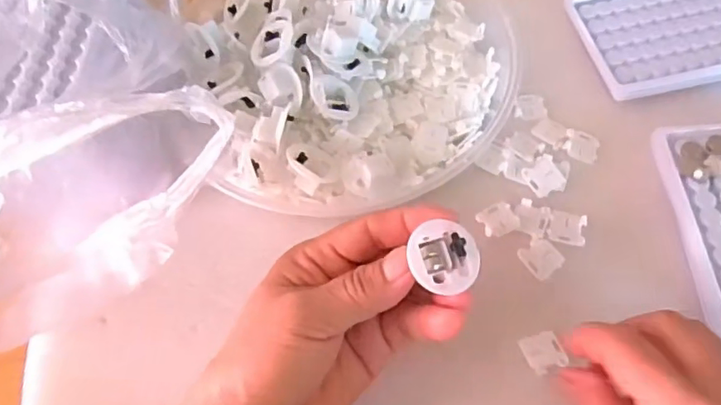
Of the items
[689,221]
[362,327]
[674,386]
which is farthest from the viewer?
[689,221]

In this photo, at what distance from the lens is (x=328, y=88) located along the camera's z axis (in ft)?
1.156

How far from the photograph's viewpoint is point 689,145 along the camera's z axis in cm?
33.0

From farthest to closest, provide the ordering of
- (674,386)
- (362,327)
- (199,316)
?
(199,316)
(362,327)
(674,386)

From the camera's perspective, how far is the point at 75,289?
326 mm

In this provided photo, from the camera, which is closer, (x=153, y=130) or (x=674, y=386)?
(x=674, y=386)

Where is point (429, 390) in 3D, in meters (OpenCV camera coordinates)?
(0.037, 0.098, 0.306)

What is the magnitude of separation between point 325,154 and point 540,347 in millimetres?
162

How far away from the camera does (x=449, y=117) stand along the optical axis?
0.353 m

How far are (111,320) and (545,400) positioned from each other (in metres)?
0.241

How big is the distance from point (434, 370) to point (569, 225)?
0.378ft

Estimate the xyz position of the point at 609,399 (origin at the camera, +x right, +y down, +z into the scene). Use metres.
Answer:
(0.105, 0.082, 0.241)

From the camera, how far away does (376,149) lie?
343 mm

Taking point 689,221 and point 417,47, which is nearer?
point 689,221

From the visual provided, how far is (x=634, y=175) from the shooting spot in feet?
1.113

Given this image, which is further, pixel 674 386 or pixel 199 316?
pixel 199 316

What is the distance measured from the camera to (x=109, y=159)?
0.300m

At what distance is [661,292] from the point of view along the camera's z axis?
0.303 metres

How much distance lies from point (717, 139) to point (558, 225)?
107 millimetres

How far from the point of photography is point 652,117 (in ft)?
1.169

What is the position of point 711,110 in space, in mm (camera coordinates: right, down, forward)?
(225, -59, 355)

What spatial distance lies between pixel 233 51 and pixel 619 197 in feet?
0.842

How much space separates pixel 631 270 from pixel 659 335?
0.079 m
